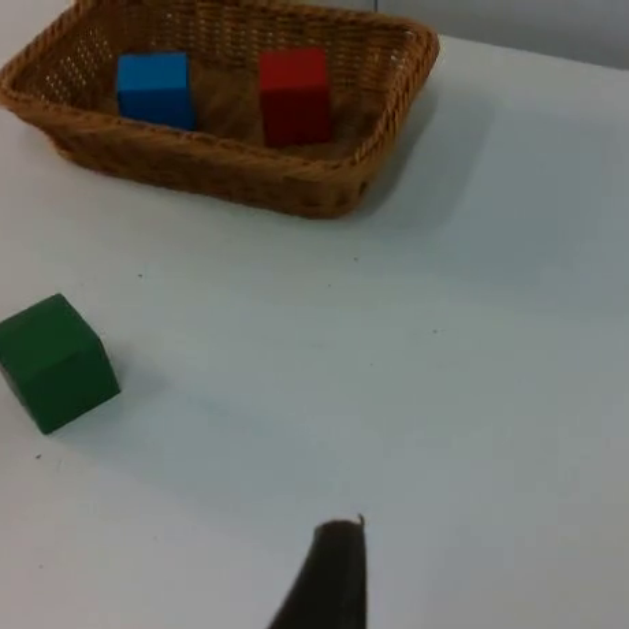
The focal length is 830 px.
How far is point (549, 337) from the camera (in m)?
0.510
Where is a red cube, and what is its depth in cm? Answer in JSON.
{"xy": [294, 88], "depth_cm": 59.2}
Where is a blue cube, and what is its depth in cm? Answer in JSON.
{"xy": [152, 81], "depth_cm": 59.6}
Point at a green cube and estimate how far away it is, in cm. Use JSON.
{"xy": [52, 358], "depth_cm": 45.0}
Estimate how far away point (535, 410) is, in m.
0.474
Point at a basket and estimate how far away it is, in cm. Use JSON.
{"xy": [58, 85], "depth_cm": 64.1}
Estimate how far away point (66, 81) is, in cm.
64.8
